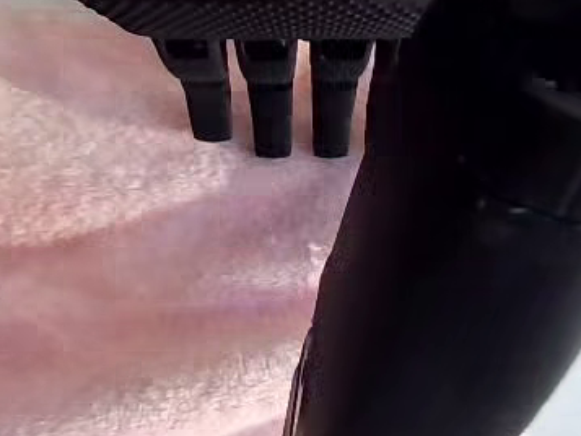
the spot at pixel x=204, y=321 depth (mm): 149
camera depth of the spot at pixel x=427, y=401 (mm): 64
camera depth of the spot at pixel x=176, y=241 (mm): 156
depth excess of the spot at pixel x=2, y=212 over the spot at pixel x=243, y=20 (mm): 82
sensor-to-spot at pixel x=266, y=103 distance (mm): 141
the spot at pixel x=204, y=321–the spot at pixel x=176, y=241 distance (mm): 26
the spot at pixel x=168, y=415 distance from lens (mm): 143
